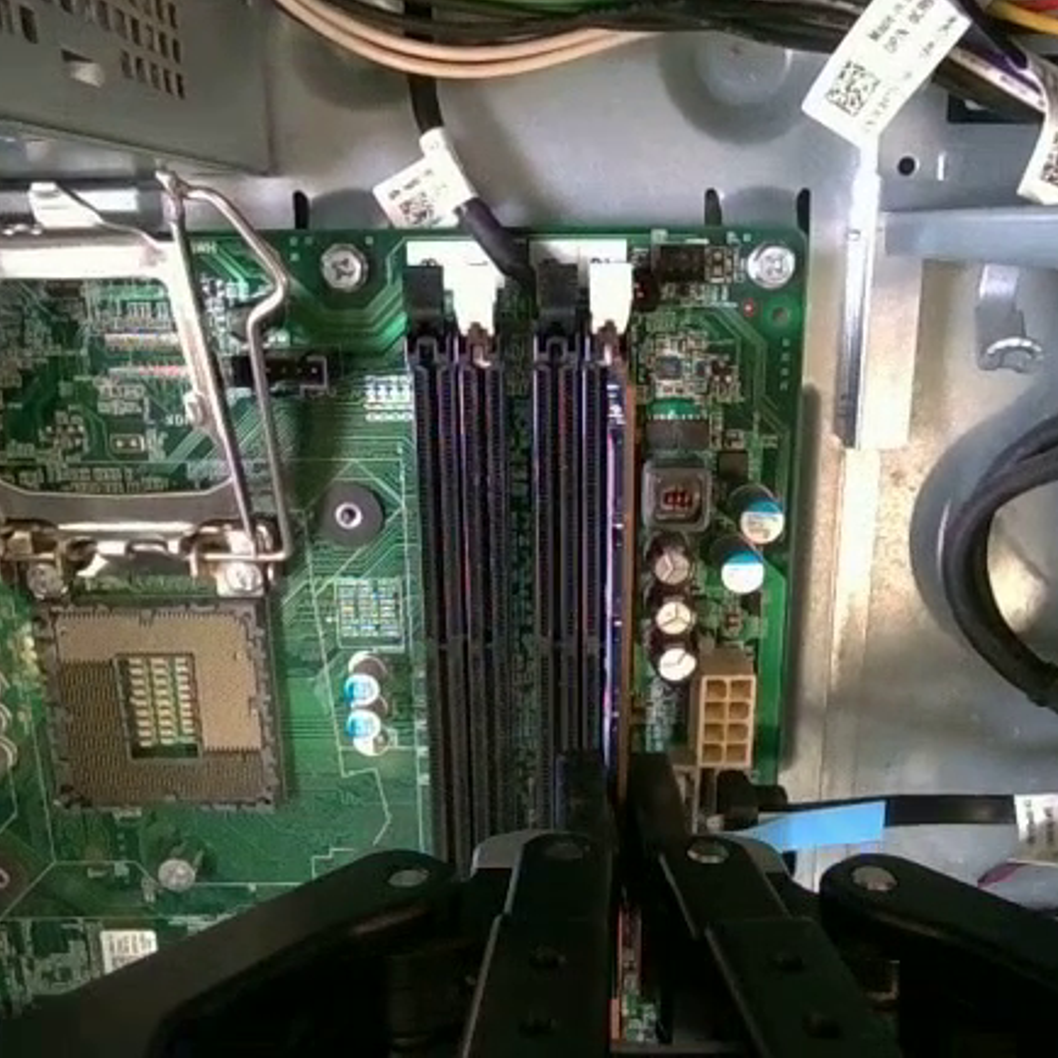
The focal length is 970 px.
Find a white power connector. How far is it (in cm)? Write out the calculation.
Position in the image: (720, 705)
Endpoints: (724, 649), (724, 769)
Span in pixels = 769 - 649 = 120 px
Physical span ≈ 2.2 cm
Depth = focal length · physical span / span in pixels = 970 · 2.2 / 120 = 17.8 cm
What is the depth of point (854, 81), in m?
0.133
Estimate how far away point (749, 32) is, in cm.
15.2
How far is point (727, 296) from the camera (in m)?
0.165
